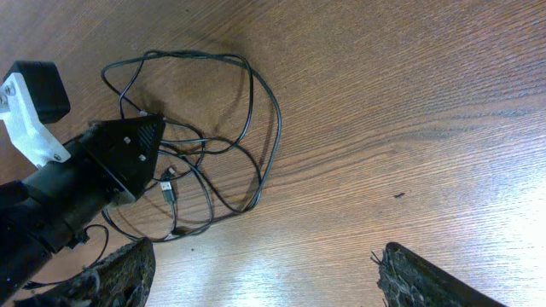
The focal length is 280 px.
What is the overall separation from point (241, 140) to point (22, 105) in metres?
0.189

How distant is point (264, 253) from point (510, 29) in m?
0.318

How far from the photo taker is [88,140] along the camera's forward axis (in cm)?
21.5

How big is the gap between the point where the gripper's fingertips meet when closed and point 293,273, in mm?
266

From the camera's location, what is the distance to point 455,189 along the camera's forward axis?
24.3cm

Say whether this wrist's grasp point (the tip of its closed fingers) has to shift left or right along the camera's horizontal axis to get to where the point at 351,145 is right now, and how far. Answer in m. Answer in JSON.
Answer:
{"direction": "right", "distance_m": 0.078}

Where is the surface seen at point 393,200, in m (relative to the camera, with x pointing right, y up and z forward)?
(0.119, -0.046, 0.266)

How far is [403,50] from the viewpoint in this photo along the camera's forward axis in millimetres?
232

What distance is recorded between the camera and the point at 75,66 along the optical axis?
1.283 ft

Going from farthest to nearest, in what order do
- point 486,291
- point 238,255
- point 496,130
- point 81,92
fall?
point 81,92, point 238,255, point 486,291, point 496,130

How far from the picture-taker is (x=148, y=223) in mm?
416

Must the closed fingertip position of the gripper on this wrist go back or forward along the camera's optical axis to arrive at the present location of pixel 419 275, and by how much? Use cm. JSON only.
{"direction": "back", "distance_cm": 2.3}

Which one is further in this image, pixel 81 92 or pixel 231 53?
pixel 81 92

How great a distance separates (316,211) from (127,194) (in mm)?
186

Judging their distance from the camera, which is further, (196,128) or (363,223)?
(196,128)

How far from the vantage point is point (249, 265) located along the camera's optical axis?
1.176 ft

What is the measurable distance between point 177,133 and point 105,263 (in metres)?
0.292

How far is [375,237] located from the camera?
282mm

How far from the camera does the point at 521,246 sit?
234 millimetres

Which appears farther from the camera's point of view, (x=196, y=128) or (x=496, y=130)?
(x=196, y=128)

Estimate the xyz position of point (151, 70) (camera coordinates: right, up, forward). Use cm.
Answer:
(-14.7, 10.2, 34.0)

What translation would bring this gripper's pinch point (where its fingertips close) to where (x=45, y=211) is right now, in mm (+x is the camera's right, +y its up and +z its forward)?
(-157, -7, 97)

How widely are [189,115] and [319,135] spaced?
0.523 feet

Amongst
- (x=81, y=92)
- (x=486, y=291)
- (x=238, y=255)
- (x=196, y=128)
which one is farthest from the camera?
(x=81, y=92)

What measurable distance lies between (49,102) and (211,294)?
1.055 ft

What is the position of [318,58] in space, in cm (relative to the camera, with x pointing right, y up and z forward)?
(4.5, 8.9, 26.0)

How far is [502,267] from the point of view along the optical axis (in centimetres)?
24.4
